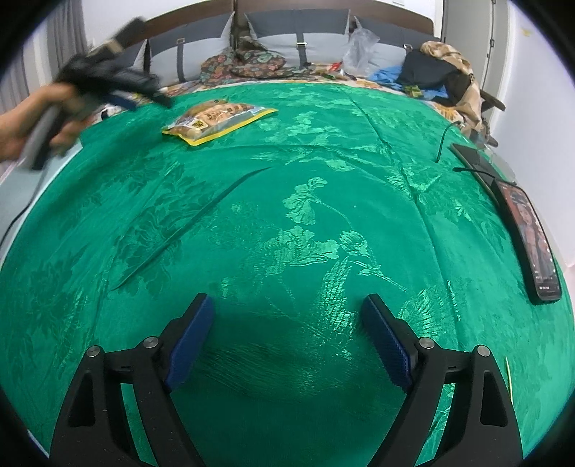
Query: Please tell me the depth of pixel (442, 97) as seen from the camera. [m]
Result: 0.713 metres
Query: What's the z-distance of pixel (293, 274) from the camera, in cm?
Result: 13.2 centimetres
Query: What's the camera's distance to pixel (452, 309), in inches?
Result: 4.3 inches
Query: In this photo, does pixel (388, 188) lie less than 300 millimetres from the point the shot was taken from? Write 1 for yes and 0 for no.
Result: 1
